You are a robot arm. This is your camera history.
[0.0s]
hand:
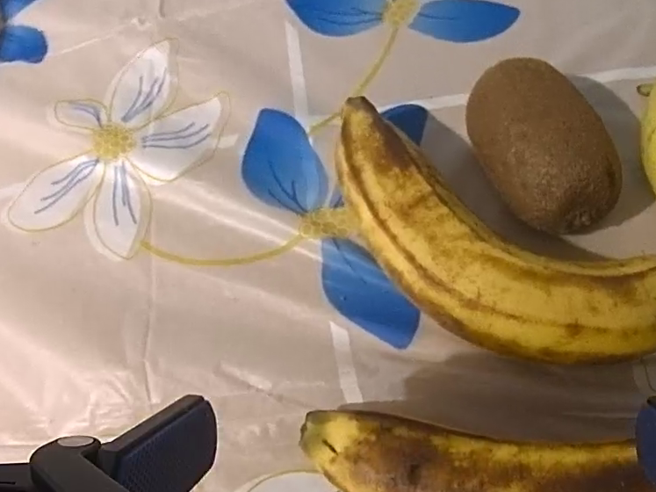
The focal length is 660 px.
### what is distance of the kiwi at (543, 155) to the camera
roughly 8.4 inches

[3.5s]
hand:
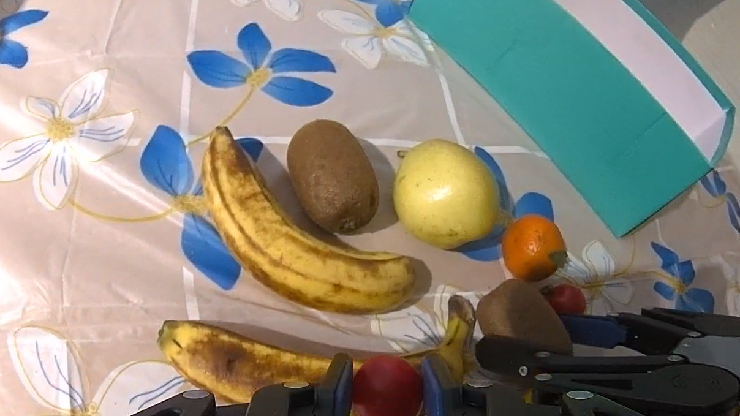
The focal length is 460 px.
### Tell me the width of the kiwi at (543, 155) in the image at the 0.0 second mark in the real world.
roughly 1.8 inches

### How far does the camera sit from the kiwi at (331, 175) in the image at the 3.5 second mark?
roughly 9.5 inches

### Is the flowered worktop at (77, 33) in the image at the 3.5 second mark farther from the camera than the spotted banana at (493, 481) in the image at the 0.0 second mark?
yep

